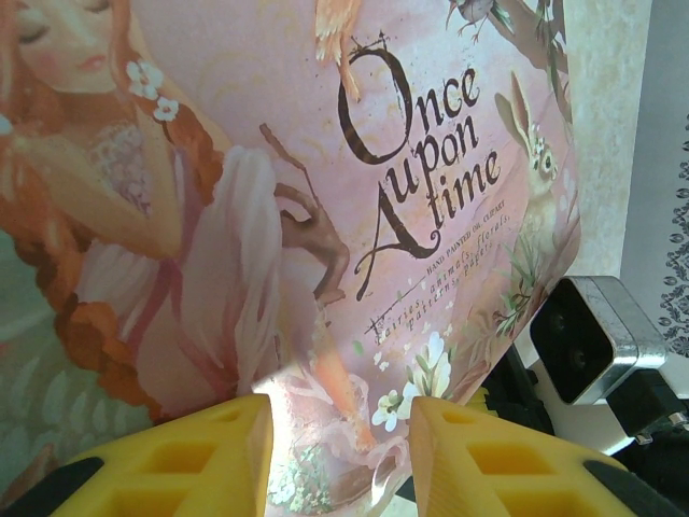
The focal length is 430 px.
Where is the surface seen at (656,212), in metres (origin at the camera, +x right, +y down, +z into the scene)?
(0.434, -0.067, 0.570)

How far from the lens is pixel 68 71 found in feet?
0.205

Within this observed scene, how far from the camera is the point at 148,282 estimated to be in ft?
0.247

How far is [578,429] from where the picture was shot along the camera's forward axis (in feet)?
0.595

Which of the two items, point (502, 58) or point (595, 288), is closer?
point (502, 58)

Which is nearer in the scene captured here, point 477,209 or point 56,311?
point 56,311

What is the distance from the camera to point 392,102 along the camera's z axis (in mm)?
106

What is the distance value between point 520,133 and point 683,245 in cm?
56.7

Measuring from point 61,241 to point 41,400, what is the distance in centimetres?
2.5

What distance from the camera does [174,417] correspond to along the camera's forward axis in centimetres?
8.1

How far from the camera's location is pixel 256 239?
89 mm

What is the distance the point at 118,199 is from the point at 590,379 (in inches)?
6.71

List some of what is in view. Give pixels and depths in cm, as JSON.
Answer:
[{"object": "pink tin", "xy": [431, 215], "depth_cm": 12.4}]

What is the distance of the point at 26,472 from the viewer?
64 mm

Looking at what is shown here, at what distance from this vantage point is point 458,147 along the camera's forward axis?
127 millimetres

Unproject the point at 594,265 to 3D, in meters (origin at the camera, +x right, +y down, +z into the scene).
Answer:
(0.297, 0.004, 0.484)
